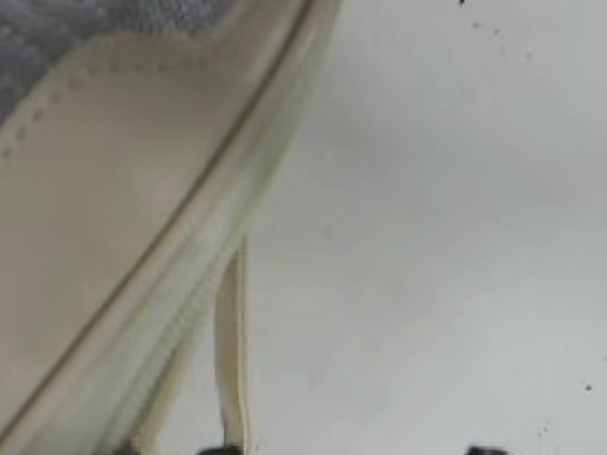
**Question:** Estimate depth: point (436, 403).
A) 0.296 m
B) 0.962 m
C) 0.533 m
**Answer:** A) 0.296 m

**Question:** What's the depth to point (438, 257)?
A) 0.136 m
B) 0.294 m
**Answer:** B) 0.294 m

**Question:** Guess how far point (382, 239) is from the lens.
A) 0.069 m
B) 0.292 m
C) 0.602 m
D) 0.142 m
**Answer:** B) 0.292 m

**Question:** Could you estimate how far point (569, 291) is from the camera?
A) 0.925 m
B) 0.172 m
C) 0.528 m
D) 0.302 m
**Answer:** D) 0.302 m

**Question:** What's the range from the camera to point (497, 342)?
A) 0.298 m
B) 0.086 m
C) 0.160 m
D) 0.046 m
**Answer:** A) 0.298 m

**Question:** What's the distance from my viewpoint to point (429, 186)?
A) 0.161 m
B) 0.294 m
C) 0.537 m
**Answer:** B) 0.294 m

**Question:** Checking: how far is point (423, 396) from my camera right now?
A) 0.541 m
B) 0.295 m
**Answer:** B) 0.295 m

